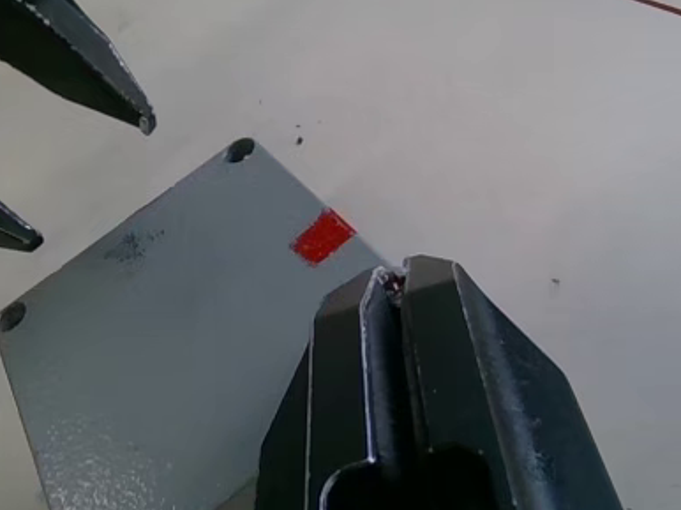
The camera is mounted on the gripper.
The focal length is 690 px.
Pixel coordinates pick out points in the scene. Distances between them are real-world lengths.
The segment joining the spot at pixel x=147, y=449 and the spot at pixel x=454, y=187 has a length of four inches.
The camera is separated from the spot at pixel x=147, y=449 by five inches.
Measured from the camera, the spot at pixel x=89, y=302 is six inches away.
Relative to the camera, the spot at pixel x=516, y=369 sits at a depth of three inches.
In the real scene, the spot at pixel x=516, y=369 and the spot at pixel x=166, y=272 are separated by four inches, point to point.
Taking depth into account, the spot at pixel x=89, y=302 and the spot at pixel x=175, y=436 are two inches apart.
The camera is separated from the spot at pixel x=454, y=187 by seven inches.
